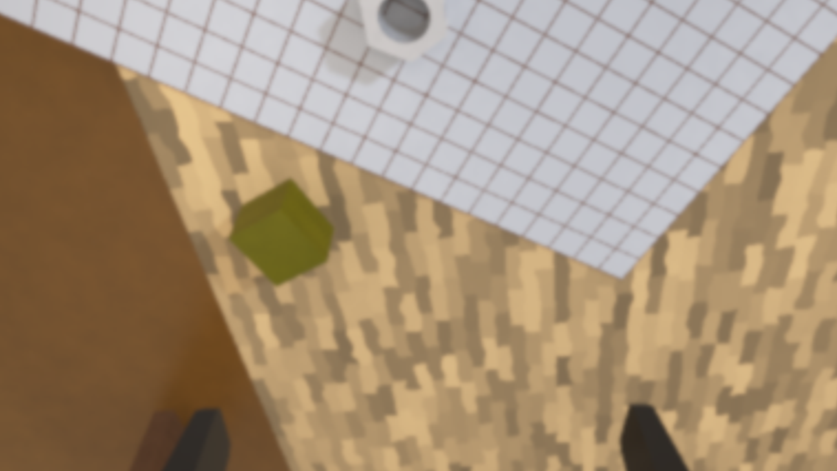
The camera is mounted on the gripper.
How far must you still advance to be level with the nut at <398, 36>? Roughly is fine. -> About 0.23 meters along the axis.
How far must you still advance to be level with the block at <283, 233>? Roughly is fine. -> About 0.21 meters along the axis.
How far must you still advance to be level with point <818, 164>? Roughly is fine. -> About 0.24 meters along the axis.
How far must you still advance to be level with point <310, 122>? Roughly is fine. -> About 0.24 meters along the axis.
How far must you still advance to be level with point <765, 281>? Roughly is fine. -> About 0.24 meters along the axis.
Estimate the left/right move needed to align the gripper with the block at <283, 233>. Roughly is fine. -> 0.08 meters to the left, roughly.
